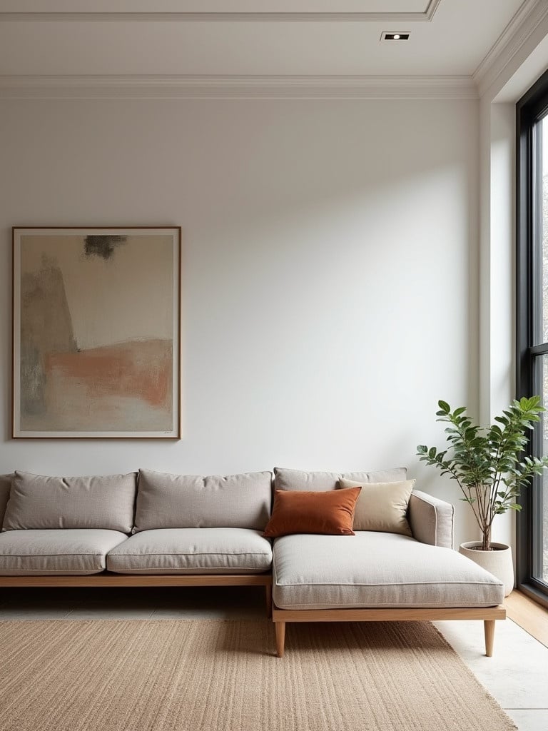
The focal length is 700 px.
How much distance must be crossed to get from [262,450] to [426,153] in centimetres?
228

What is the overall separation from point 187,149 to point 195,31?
2.74ft

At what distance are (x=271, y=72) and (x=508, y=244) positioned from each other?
190 centimetres

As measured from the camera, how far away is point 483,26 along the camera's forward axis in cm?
399

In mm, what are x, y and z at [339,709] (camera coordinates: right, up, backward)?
(243, -1278, -2600)

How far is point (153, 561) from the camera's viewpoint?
3.69 m

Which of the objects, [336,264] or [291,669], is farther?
[336,264]

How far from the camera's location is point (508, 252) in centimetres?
448

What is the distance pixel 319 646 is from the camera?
326 centimetres

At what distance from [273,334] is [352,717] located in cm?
261

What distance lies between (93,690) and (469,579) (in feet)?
5.51

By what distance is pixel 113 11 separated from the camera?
386 centimetres

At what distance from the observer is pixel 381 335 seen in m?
4.67

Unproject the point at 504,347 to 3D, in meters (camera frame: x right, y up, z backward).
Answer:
(1.47, 0.12, -4.46)

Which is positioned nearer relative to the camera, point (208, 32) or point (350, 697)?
point (350, 697)

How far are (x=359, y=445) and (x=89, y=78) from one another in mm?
3018

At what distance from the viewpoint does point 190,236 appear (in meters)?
4.67

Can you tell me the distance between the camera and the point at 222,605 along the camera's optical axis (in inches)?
157

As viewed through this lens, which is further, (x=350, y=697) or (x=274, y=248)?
(x=274, y=248)

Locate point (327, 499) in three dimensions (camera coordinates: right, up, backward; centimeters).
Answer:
(31, -77, -403)

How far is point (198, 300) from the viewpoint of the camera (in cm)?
466
